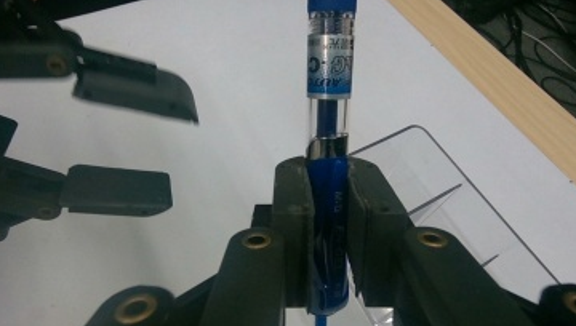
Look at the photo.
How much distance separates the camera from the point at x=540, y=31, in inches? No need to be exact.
57
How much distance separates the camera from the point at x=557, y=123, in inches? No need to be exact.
14
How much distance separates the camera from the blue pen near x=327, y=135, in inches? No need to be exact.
4
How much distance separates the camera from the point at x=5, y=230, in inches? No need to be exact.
6
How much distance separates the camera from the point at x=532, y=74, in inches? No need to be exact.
51
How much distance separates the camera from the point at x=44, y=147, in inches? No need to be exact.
12
